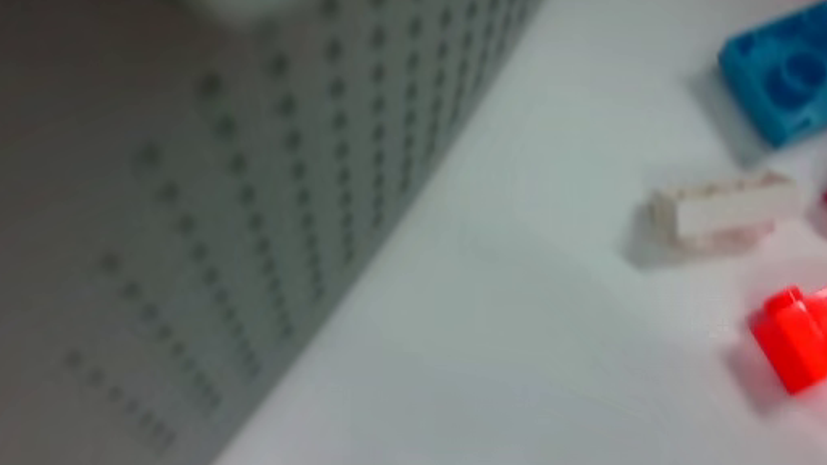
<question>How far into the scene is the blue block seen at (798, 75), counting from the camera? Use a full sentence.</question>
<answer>The distance between the lens and the blue block seen at (798, 75) is 0.265 m.</answer>
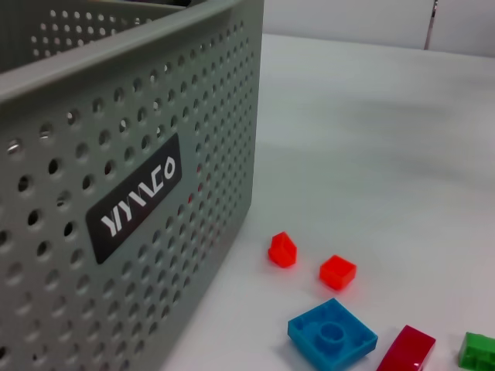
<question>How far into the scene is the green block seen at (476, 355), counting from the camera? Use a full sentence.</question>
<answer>The distance between the lens and the green block seen at (476, 355) is 0.226 m.</answer>
